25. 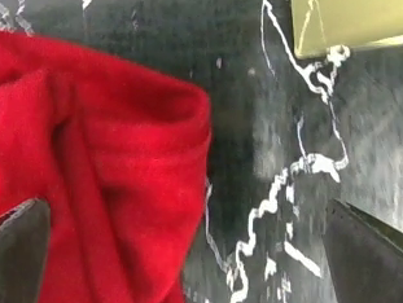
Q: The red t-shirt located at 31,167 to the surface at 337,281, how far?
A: approx. 10.1 centimeters
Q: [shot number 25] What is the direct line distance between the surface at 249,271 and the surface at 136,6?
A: approx. 10.6 centimeters
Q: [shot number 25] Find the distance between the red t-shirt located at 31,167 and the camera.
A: approx. 16.5 centimeters
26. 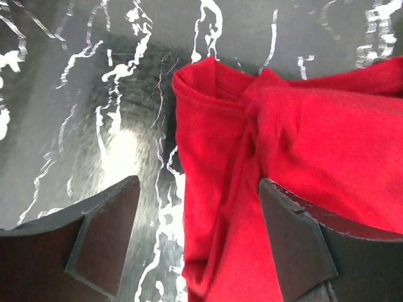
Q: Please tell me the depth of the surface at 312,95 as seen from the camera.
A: approx. 13.8 centimeters
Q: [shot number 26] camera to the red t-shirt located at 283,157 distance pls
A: approx. 14.5 centimeters
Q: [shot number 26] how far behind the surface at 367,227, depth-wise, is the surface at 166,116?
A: approx. 11.2 centimeters
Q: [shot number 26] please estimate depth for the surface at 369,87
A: approx. 18.3 centimeters
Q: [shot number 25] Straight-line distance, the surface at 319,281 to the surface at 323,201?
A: approx. 3.1 centimeters
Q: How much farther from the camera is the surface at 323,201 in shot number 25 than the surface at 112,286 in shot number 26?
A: 8.1 centimeters
